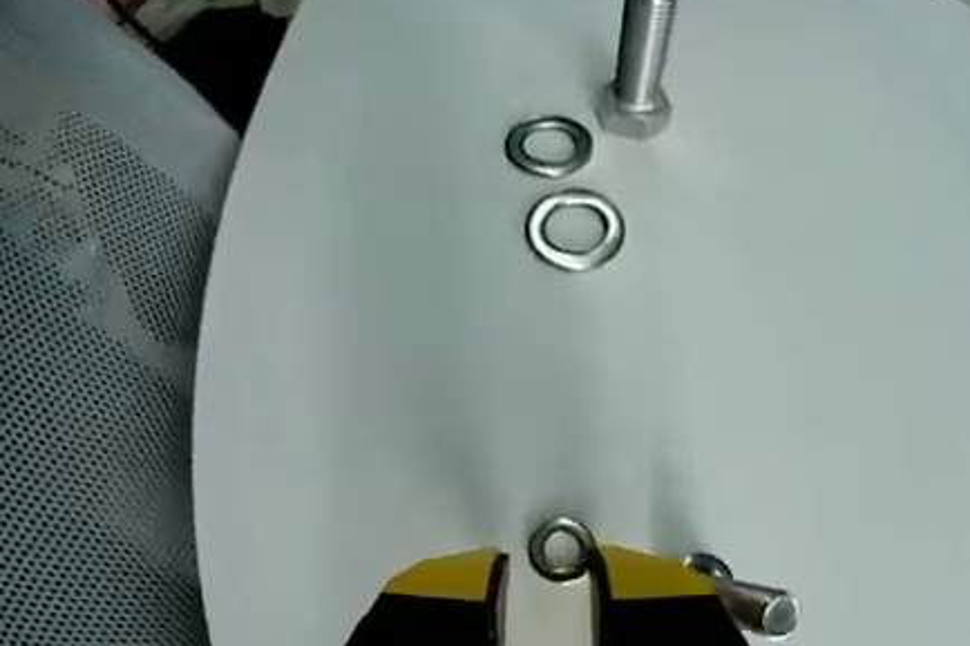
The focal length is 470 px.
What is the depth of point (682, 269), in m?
0.159
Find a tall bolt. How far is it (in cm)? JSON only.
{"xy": [631, 110], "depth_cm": 17.5}
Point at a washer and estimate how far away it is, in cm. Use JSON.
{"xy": [568, 260], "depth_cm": 15.9}
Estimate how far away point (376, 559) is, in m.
0.125
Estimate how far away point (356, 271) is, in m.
0.164
